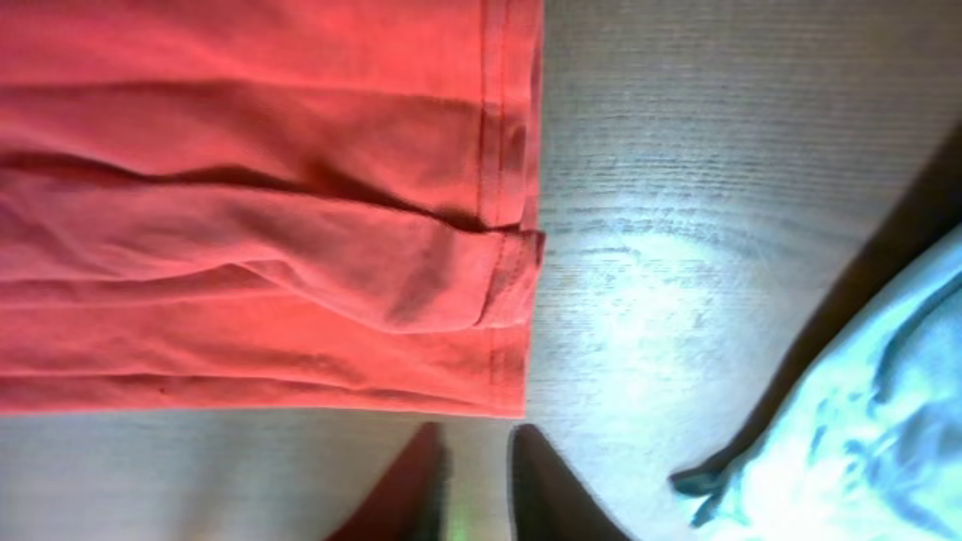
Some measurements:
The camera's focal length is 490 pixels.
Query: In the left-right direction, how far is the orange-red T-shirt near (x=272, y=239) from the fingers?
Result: Left 6.5 cm
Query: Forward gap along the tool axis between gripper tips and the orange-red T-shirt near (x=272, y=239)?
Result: 7.2 cm
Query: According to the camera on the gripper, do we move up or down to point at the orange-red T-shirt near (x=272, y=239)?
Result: Up
